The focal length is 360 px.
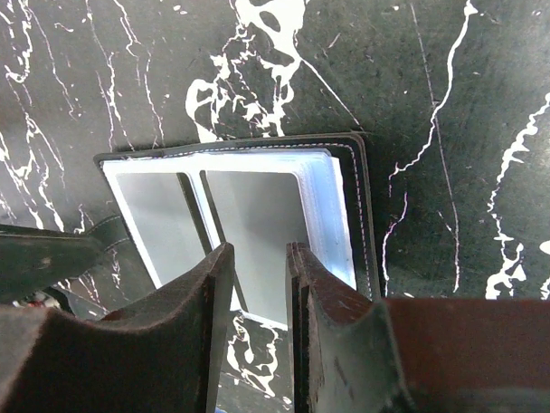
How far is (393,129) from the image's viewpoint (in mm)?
125

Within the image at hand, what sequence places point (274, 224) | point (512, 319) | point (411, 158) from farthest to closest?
point (274, 224) → point (411, 158) → point (512, 319)

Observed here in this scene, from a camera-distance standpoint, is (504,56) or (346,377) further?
(504,56)

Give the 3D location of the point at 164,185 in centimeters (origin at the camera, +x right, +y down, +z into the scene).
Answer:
(-5.7, -1.1, 18.3)

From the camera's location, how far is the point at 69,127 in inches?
8.51

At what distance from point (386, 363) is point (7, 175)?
34.2cm

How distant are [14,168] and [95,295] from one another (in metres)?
0.124

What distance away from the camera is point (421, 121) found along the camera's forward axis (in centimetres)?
12.0

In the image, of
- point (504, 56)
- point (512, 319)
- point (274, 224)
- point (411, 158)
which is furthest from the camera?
point (274, 224)

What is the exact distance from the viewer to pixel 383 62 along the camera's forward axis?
0.117 m

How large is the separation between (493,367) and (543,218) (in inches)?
4.37

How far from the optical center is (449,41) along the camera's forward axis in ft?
0.346

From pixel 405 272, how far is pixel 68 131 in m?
0.209

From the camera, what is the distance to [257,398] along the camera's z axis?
10.60 inches

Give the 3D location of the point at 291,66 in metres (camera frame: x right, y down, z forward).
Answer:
(0.006, -0.052, 0.132)

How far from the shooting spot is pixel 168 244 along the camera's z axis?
8.12 inches

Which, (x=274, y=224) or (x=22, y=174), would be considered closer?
(x=274, y=224)

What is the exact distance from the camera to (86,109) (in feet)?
0.656

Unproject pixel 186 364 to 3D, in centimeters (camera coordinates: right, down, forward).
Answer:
(-1.7, 3.0, 6.7)

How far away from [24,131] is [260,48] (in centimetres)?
19.8

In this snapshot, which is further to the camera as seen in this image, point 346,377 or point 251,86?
point 251,86

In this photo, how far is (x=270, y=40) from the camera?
132mm

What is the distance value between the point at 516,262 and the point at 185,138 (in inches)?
5.89
